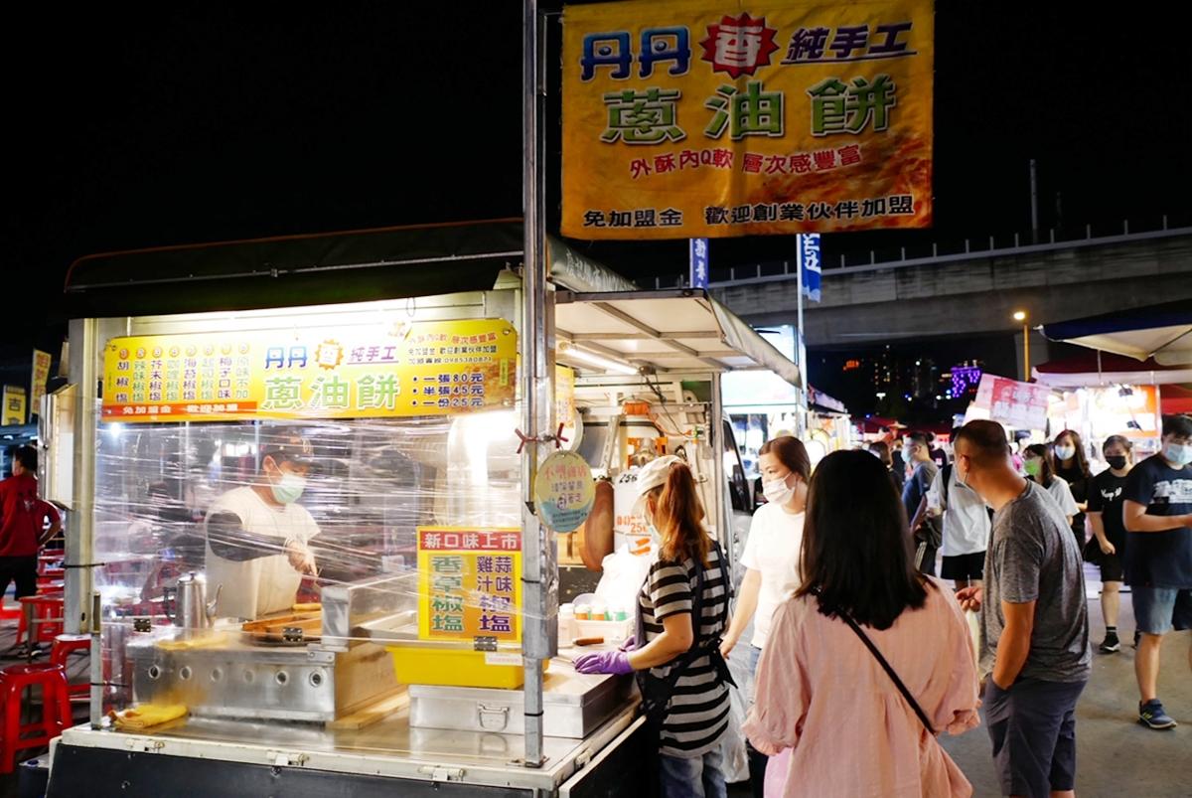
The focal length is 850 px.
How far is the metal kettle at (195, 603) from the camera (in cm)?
438.7
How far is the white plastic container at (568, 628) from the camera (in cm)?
512.5
